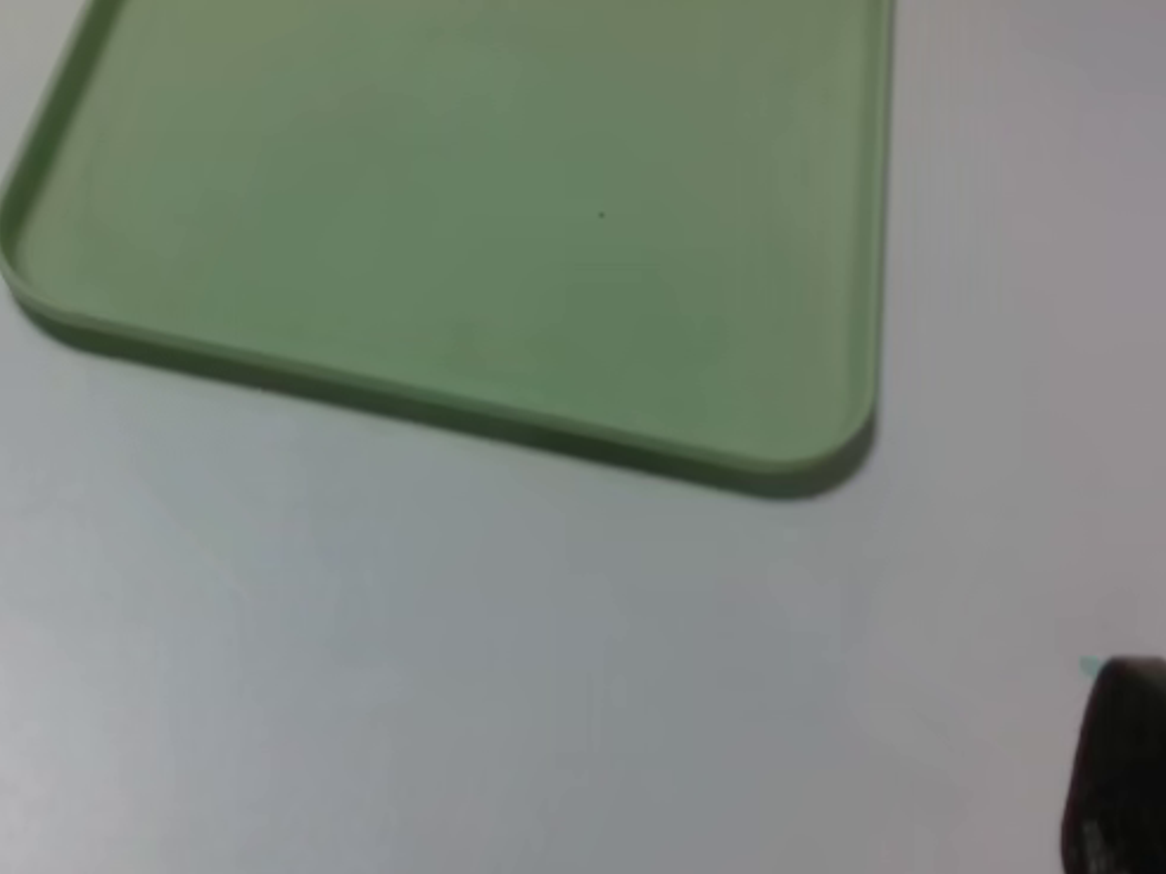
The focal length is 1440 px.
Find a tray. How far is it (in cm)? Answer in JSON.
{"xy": [488, 119], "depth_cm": 46.2}
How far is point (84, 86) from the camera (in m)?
0.460
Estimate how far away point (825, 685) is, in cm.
37.1
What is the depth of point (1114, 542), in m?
0.397
